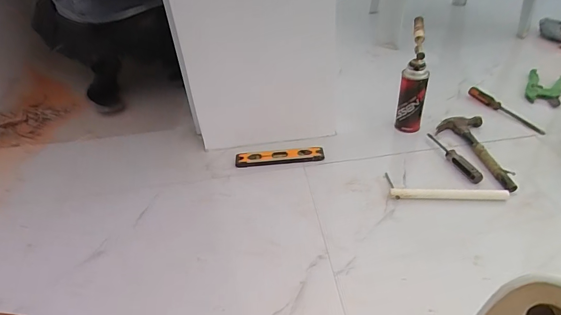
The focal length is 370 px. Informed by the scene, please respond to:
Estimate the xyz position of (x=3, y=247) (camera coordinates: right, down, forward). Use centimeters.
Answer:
(-55.3, 18.1, 73.5)

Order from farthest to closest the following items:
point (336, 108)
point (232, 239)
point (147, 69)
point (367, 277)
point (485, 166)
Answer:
point (336, 108), point (147, 69), point (485, 166), point (232, 239), point (367, 277)

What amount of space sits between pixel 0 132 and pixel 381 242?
115.0 centimetres

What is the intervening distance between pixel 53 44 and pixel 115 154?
0.56 meters

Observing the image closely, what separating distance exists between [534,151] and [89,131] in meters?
1.15

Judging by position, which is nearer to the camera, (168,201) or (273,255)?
(273,255)

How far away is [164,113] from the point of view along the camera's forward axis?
111.5cm

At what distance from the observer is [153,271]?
0.67m

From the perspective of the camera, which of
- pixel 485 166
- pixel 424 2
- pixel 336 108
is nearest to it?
pixel 485 166

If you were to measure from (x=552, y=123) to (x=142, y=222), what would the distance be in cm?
95.5

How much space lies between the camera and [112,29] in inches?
36.16

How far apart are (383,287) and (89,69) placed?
1.10m

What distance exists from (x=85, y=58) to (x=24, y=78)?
360 mm

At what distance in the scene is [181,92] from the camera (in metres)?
1.13

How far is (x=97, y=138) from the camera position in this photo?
3.310 feet

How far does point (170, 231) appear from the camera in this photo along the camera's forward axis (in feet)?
2.42

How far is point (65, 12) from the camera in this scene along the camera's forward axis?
99.6 centimetres

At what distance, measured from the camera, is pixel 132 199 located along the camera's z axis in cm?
81.1

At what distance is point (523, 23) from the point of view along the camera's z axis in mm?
1145

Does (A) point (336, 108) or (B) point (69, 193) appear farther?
(A) point (336, 108)

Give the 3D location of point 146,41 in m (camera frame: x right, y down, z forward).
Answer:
(-0.336, -0.291, 0.922)

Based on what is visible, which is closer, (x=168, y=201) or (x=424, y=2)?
(x=168, y=201)

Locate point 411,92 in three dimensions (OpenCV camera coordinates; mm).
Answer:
(292, -146, 820)
